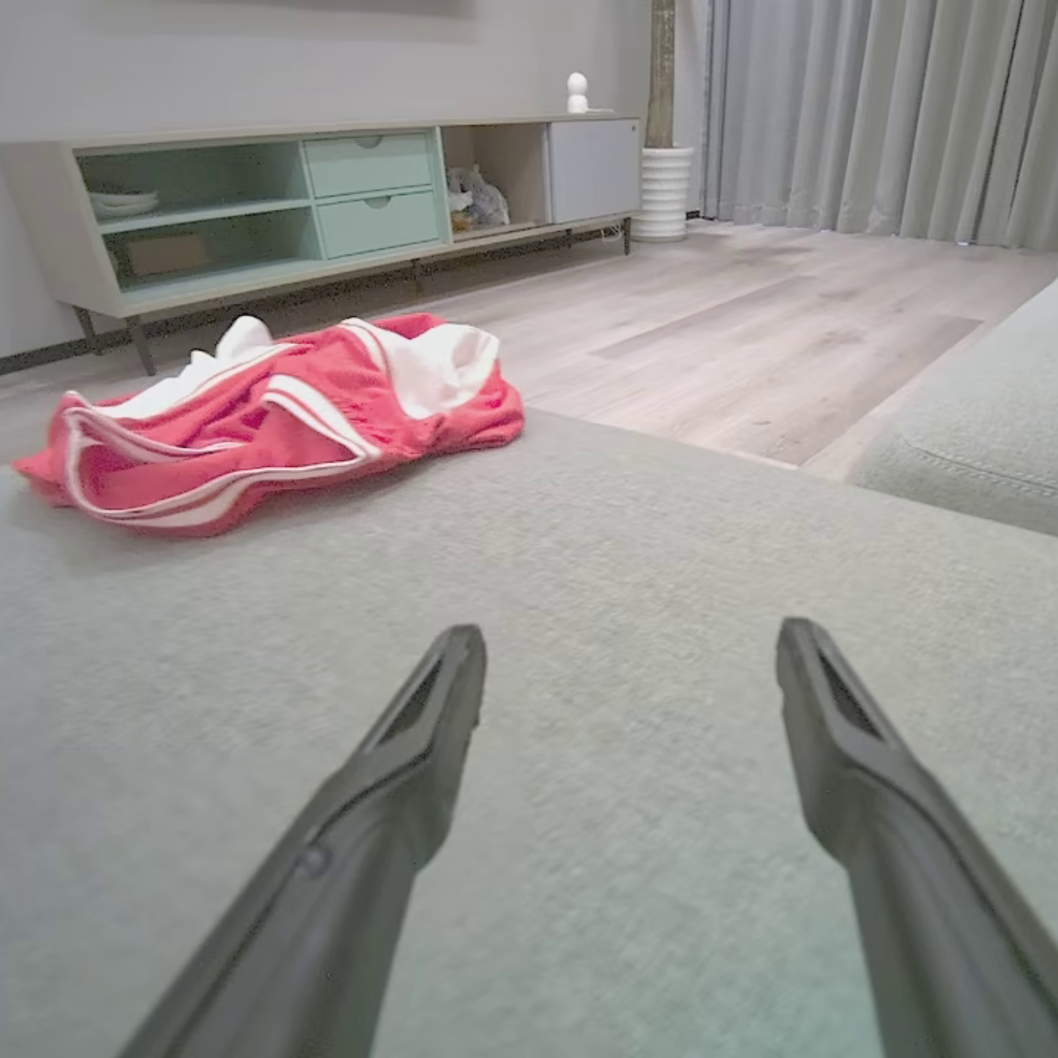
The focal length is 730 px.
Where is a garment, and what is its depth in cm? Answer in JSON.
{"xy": [309, 409], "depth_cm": 34.2}
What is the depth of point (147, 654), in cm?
24.5
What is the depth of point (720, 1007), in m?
0.143
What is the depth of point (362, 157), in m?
1.939
